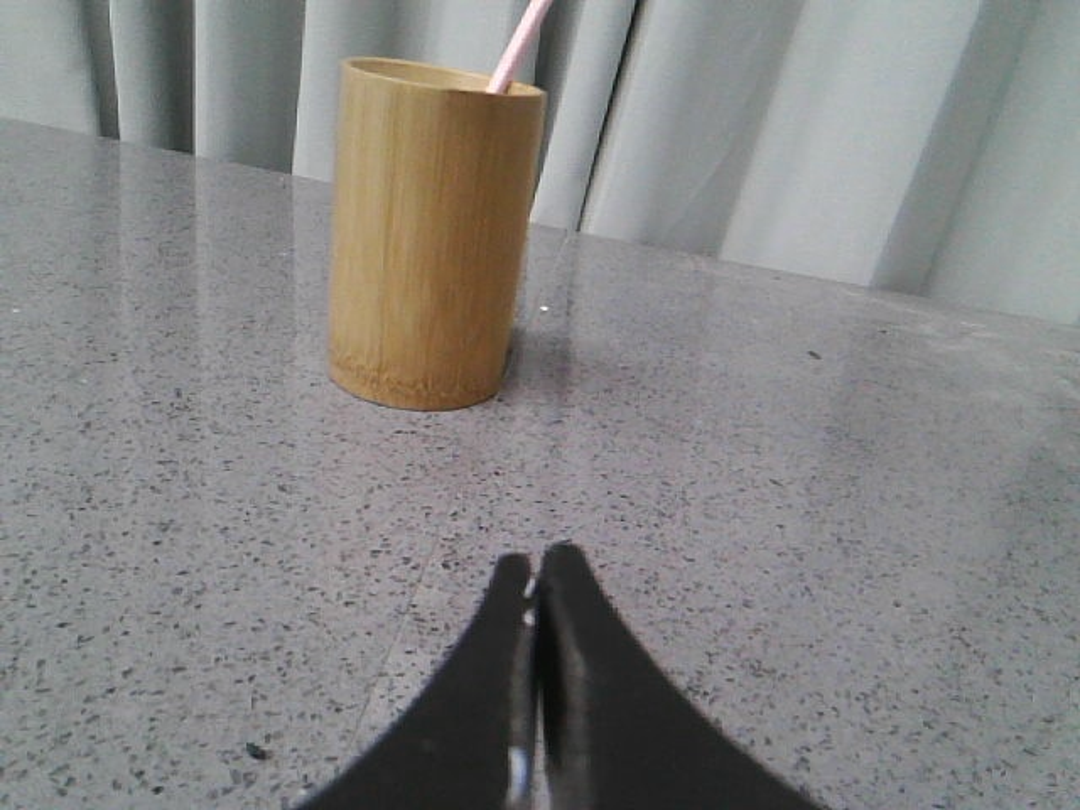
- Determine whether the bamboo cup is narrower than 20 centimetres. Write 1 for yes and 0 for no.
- 1
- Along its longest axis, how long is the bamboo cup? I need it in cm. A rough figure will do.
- around 15 centimetres
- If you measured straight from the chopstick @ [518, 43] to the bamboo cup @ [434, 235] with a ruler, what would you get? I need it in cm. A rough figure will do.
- Just about 10 centimetres.
